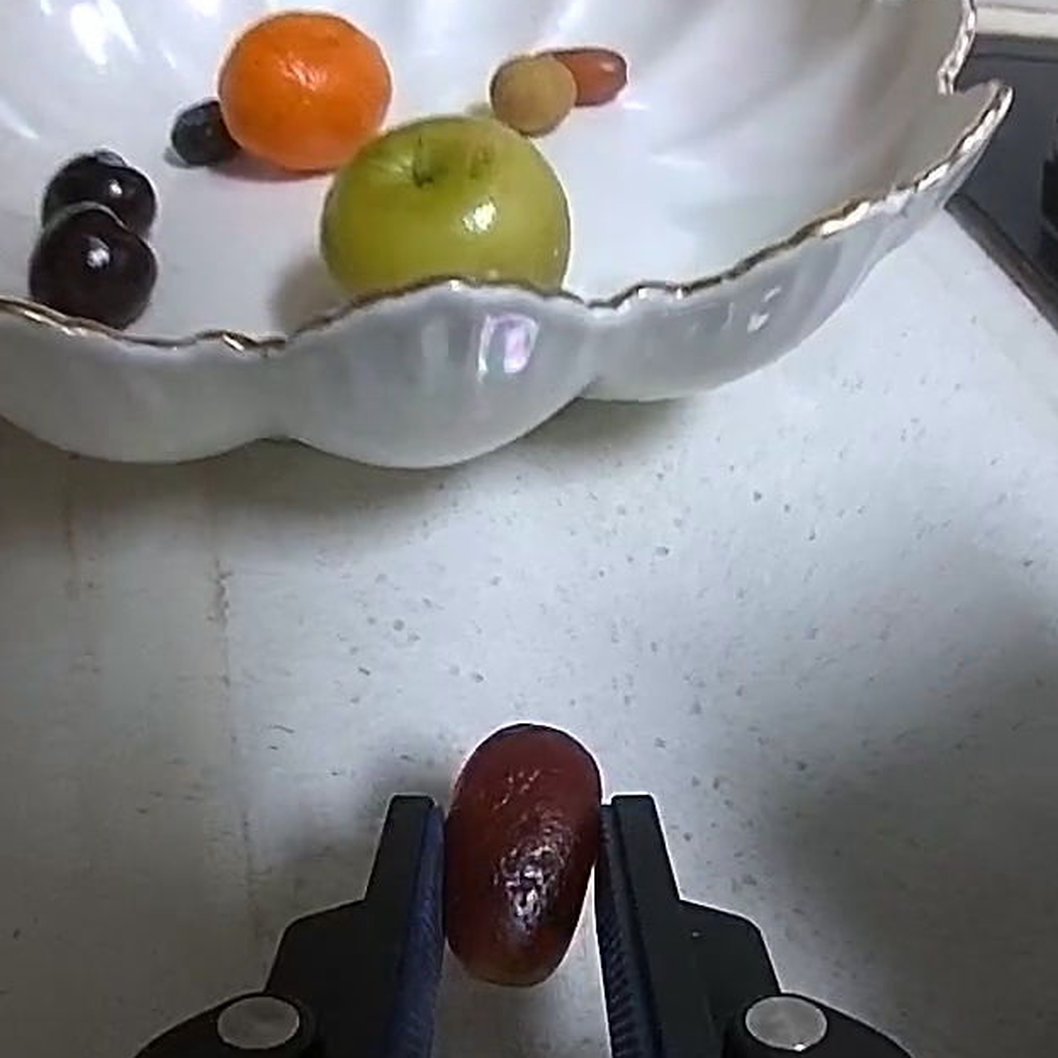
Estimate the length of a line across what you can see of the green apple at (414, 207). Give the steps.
Actual span ≈ 4.6 cm
Edge pixels: (323, 212), (565, 199)
Span in pixels = √((565 - 323)² + (212 - 199)²) = 242 px
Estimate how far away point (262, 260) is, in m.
0.23
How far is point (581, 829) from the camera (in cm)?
11.9
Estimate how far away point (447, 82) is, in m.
0.30
